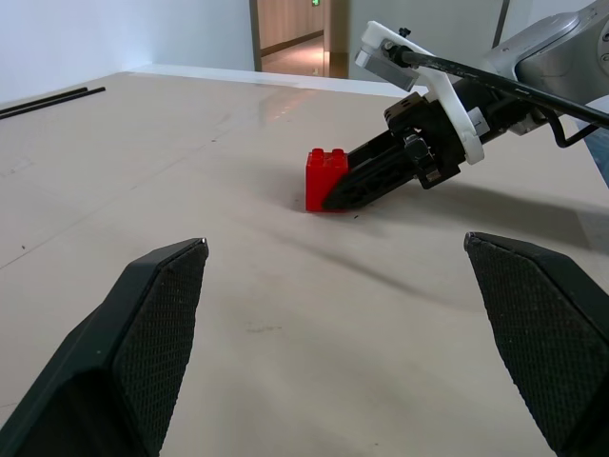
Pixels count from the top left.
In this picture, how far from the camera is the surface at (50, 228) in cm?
About 27.9 centimetres
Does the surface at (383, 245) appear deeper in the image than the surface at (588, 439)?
Yep
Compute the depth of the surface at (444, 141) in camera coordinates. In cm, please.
About 23.9 centimetres
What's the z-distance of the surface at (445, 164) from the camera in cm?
About 24.5 centimetres
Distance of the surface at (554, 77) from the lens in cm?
About 22.0 centimetres
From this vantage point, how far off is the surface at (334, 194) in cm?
About 27.0 centimetres
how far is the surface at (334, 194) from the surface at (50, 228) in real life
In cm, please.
About 21.4 centimetres
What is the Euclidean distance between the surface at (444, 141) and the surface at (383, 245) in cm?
About 7.8 centimetres
